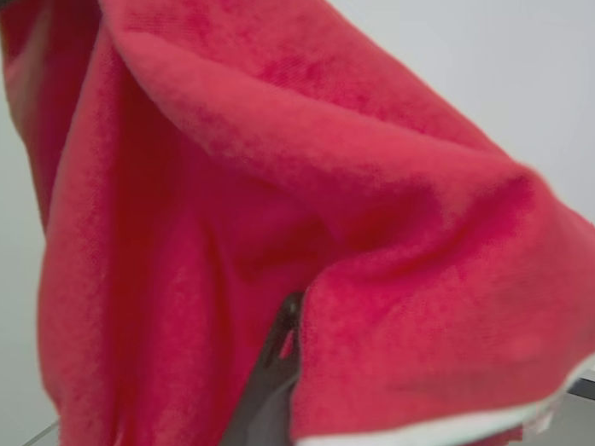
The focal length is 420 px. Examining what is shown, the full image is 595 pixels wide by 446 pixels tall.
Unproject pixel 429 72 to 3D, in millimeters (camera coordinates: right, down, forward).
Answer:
(193, -219, 629)

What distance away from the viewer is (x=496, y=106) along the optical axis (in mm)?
584

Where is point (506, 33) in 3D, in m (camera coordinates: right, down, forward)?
(0.266, -0.240, 0.545)

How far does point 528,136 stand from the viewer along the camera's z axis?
0.568 metres

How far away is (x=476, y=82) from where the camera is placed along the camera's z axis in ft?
1.935

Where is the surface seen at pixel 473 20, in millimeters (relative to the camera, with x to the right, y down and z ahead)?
(230, -264, 566)

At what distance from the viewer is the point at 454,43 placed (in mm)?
592

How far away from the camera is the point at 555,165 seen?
557mm

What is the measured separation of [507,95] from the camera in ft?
1.867

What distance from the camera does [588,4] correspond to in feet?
1.567

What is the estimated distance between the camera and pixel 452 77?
2.000 ft

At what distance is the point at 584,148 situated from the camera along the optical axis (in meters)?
0.527
